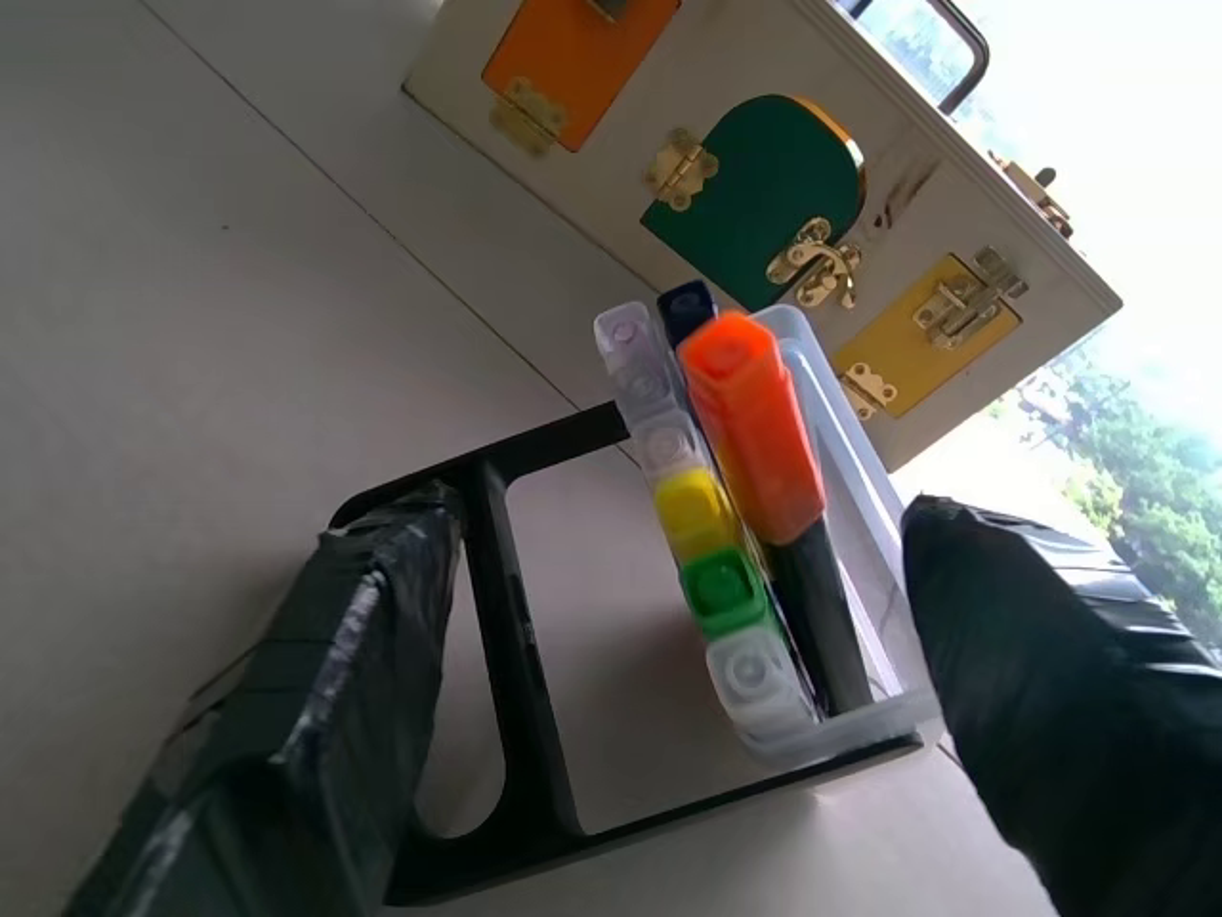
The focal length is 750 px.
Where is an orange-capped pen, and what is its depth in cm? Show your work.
Position in the image: (739, 386)
Edge pixels: (712, 445), (798, 413)
Size in the image = sqrt((798 - 712)^2 + (445 - 413)^2) = 92 px
True size ≈ 1.2 cm
Depth = focal length * true size / size in the image = 750 * 1.2 / 92 = 9.8 cm
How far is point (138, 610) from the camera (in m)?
0.132
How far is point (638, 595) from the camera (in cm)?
21.1
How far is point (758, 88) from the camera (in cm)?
27.9
